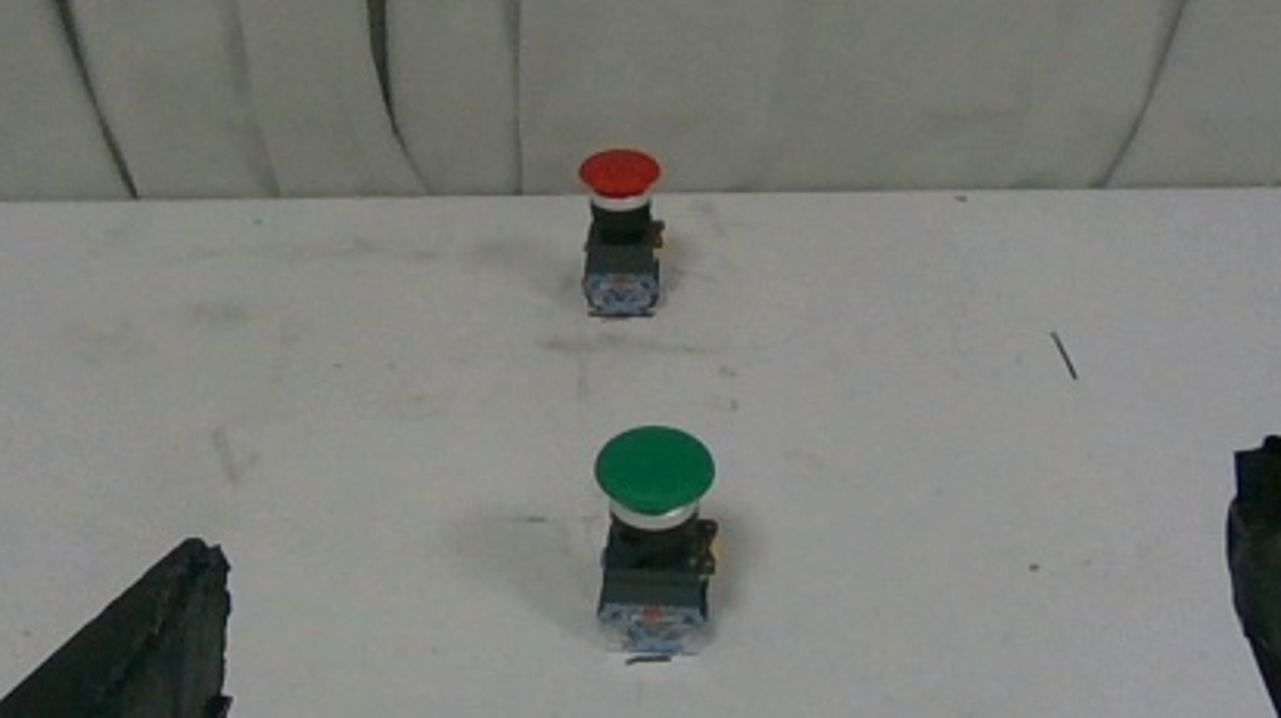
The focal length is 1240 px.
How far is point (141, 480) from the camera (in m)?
0.515
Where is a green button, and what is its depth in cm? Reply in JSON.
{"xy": [654, 470], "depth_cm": 39.2}
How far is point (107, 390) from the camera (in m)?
0.569
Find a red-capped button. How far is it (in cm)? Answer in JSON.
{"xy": [620, 172], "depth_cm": 58.0}
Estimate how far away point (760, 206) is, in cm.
69.6
